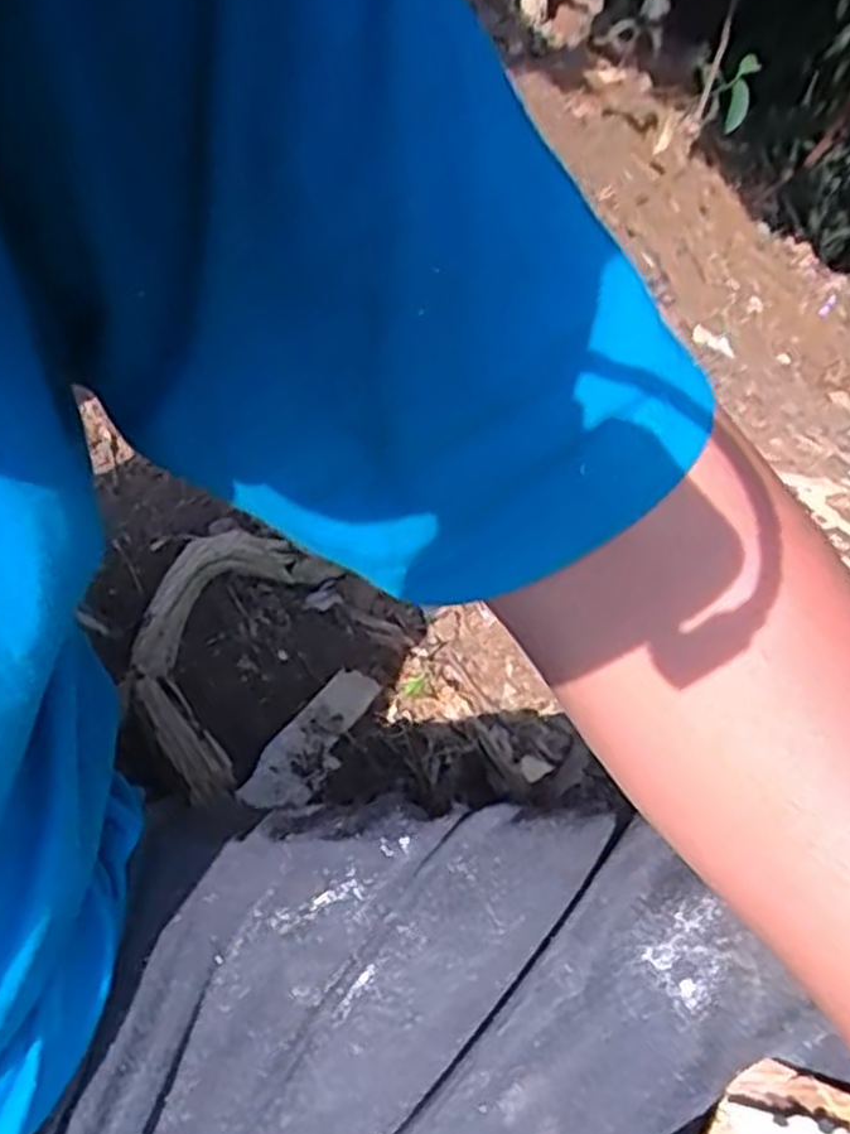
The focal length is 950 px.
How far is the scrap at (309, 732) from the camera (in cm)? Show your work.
Edges: (365, 674), (257, 808)
Actual span ≈ 12.7 cm
Span in pixels = sqrt((365 - 257)^2 + (808 - 674)^2) = 172 px
Depth = focal length * actual span / span in pixels = 950 * 12.7 / 172 = 70.1 cm
